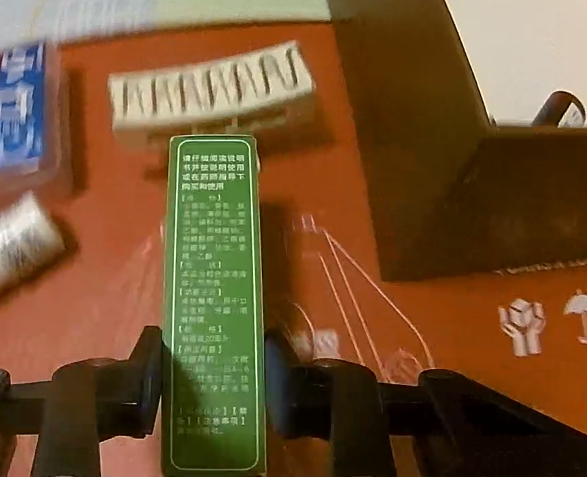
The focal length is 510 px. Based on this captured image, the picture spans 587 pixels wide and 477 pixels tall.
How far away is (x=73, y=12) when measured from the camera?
266 millimetres

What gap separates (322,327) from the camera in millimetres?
211

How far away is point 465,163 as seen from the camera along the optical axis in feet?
0.410

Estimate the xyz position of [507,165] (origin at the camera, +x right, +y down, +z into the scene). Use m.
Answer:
(0.056, -0.018, 0.125)

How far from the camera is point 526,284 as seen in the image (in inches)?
8.81

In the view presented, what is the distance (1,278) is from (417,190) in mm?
167

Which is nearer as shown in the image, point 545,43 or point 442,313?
point 442,313

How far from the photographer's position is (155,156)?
0.775 feet

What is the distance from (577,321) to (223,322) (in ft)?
0.590

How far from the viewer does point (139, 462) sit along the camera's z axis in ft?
0.554

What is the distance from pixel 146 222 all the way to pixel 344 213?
0.089m

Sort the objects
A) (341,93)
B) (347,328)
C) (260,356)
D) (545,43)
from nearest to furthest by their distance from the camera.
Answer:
(260,356) < (347,328) < (341,93) < (545,43)

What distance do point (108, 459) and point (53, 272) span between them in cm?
8.8

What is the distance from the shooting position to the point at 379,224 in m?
0.219

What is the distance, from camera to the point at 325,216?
0.756 feet

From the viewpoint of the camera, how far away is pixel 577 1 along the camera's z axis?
302mm

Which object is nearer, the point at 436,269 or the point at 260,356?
the point at 260,356

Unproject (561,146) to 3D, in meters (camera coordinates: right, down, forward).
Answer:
(0.069, -0.022, 0.117)

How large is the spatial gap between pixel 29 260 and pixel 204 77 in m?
0.106

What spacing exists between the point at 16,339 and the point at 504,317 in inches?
8.48

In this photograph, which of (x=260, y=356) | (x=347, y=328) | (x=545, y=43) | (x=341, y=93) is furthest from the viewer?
(x=545, y=43)

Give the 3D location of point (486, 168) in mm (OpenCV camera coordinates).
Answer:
(50, -17, 125)
